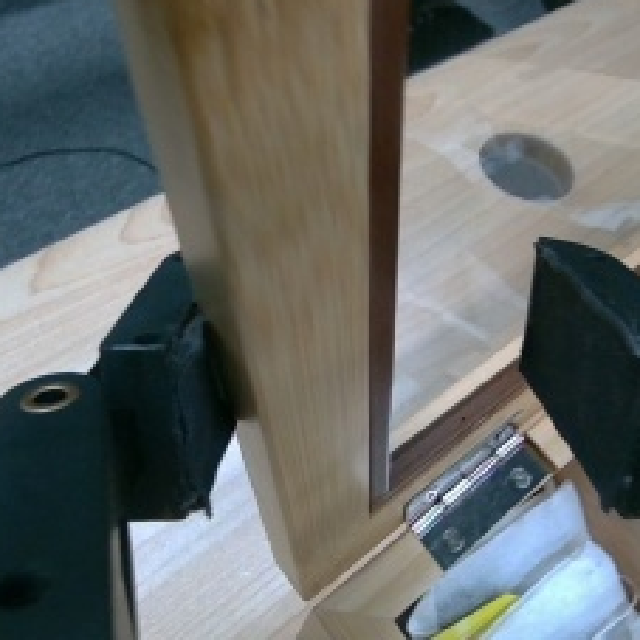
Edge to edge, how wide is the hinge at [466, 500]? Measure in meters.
Roughly 0.016 m.
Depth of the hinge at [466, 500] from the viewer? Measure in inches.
Roughly 5.6 in.
